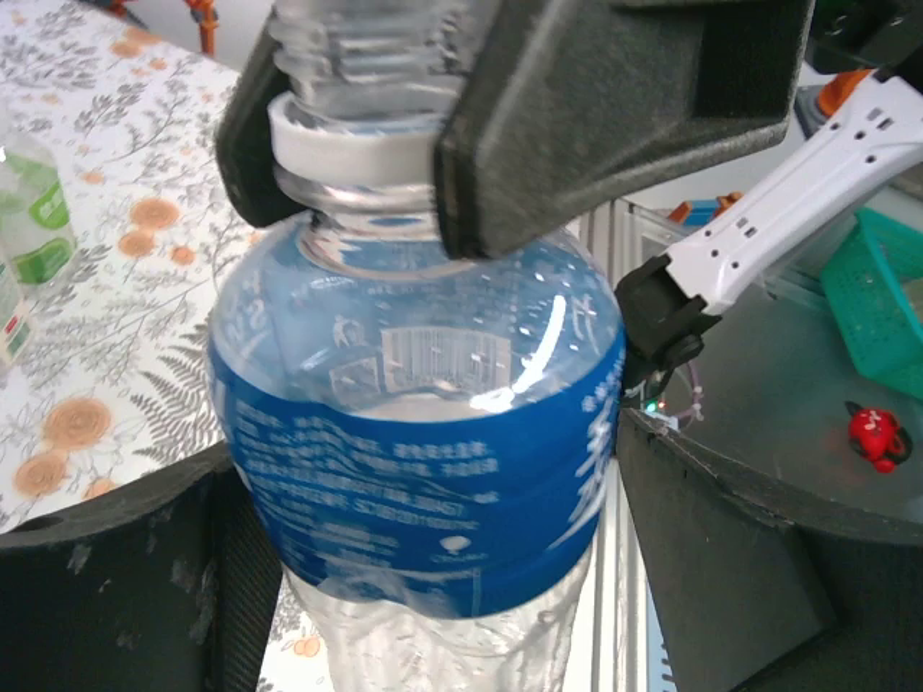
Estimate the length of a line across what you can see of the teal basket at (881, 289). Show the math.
Actual span ≈ 10.4 cm
Edge pixels: (829, 304), (910, 304)
Span in pixels = 910 − 829 = 81 px
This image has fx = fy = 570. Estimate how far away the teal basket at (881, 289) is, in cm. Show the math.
Distance = focal length × actual span ÷ span in pixels = 570 × 10.4 ÷ 81 = 73.2 cm
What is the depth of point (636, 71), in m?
0.072
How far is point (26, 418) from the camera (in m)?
0.392
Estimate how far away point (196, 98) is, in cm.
62.8
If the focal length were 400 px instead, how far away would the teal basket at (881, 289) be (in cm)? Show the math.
Distance = focal length × actual span ÷ span in pixels = 400 × 10.4 ÷ 81 = 51.4 cm
